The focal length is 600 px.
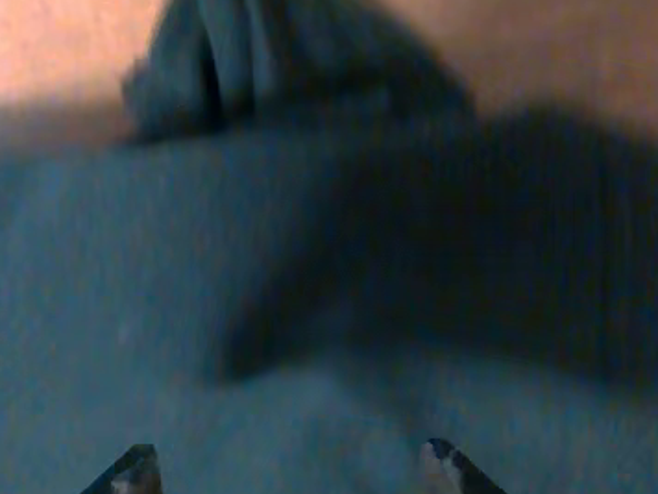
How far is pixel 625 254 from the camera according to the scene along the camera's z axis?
13.0cm

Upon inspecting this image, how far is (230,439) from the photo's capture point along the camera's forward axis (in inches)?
6.19

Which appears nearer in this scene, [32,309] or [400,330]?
[400,330]

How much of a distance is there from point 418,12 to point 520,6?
0.87 inches

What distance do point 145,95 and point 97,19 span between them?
28 millimetres

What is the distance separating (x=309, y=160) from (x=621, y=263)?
0.072 m

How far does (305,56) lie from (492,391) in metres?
0.090

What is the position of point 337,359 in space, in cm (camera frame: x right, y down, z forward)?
(0.2, 2.8, 14.9)

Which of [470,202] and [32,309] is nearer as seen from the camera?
[470,202]

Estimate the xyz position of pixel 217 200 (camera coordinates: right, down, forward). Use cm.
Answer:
(-2.9, -1.2, 15.2)

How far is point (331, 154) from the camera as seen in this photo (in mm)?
143

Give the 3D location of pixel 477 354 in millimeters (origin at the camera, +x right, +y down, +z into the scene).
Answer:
(34, 25, 139)

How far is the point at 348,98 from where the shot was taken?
0.475ft

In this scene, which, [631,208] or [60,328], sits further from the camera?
[60,328]

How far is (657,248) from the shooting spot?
129 mm

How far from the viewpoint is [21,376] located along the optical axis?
175 millimetres

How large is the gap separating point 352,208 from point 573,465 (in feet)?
0.247

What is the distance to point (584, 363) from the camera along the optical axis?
13.3 cm

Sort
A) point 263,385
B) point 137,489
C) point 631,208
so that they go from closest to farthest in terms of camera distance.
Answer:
point 137,489, point 631,208, point 263,385

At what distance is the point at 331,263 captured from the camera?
0.145 m

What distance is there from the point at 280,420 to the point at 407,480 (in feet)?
0.114

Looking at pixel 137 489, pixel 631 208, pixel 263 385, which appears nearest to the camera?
pixel 137 489

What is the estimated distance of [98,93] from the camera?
165 mm
